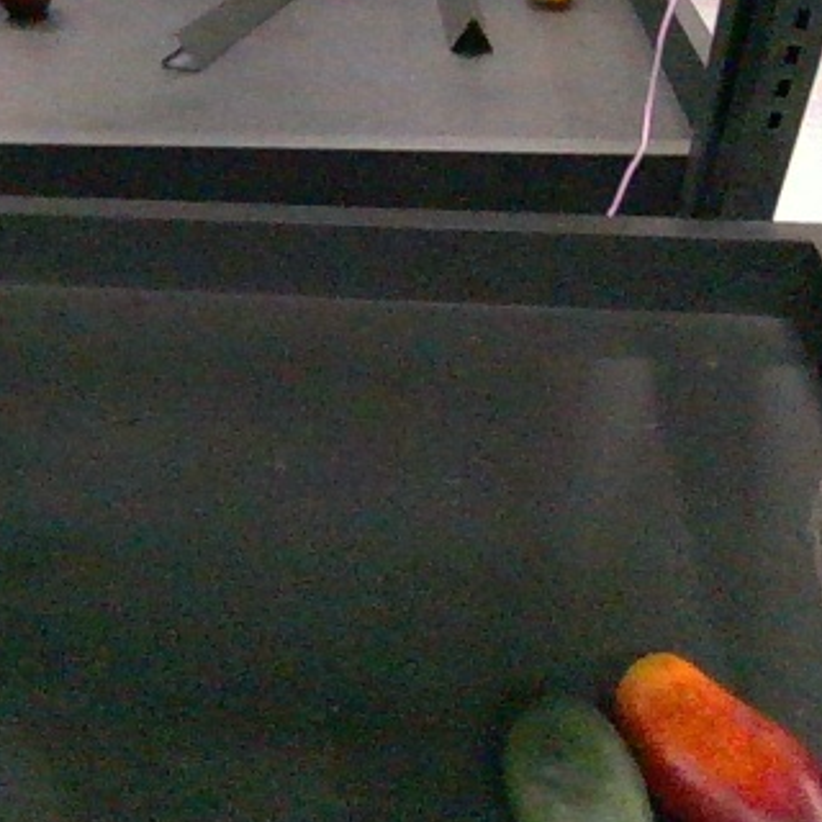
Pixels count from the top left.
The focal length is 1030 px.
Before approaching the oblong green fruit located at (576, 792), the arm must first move 10.9 cm to the right and 35.2 cm down.
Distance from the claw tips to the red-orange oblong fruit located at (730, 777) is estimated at 43.9 cm.
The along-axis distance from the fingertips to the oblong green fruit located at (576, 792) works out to 19.3 cm.
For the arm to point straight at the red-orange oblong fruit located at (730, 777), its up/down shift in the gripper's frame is 34.9 cm down.
